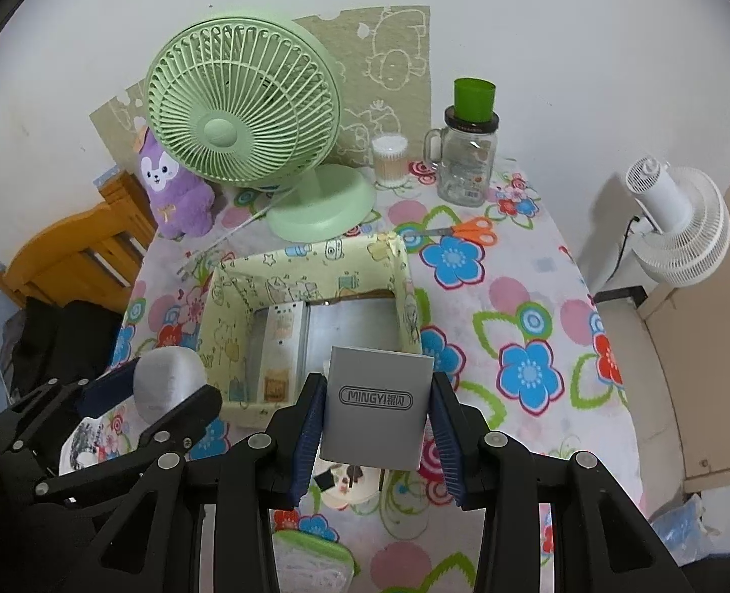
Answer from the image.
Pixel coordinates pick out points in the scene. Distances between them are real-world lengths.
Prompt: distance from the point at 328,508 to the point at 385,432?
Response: ~8.4 inches

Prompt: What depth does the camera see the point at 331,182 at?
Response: ~18.3 inches

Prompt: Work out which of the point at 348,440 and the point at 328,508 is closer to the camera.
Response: the point at 348,440

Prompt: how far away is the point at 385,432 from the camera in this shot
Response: ~4.1 inches

